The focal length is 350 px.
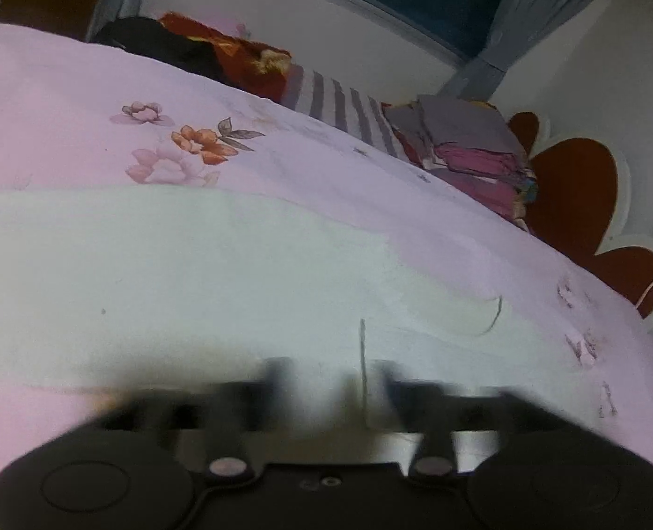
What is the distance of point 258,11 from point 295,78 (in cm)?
48.0

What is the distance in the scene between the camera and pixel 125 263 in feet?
0.561

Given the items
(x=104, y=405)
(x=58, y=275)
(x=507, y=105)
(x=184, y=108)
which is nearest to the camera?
(x=104, y=405)

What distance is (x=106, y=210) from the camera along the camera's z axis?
0.604 ft

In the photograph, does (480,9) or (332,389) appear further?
(480,9)

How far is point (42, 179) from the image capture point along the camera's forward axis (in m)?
0.170

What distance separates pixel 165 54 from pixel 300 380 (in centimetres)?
95.2

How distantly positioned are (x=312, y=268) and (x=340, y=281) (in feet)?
0.071

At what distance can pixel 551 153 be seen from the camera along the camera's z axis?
1393 mm

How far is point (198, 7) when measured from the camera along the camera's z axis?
1286 millimetres

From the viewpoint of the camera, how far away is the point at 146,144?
0.762ft

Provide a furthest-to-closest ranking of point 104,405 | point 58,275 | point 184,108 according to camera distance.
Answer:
1. point 184,108
2. point 58,275
3. point 104,405

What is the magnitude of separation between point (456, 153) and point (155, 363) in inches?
53.96

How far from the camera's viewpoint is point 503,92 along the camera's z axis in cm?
164.5

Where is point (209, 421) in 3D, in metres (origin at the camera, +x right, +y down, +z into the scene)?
(-0.029, 0.039, 0.077)

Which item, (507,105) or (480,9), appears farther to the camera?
(507,105)

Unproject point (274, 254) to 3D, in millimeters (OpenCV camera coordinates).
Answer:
(-34, -7, 227)

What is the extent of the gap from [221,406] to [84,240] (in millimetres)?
146

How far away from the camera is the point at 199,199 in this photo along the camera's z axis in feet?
0.739

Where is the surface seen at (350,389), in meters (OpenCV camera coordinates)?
(0.014, 0.070, 0.188)

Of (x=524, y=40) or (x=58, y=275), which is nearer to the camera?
(x=58, y=275)

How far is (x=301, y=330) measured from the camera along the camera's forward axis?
0.199 metres

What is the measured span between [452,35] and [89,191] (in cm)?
197.1
